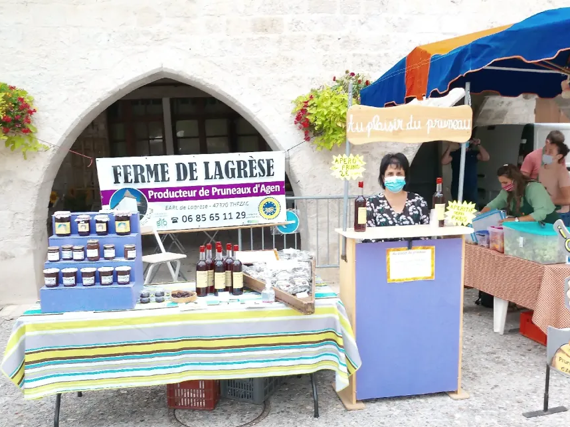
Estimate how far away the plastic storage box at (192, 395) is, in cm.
407.8
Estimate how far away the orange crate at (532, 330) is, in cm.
546.5
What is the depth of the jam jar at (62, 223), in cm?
379.3
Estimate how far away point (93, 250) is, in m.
3.771
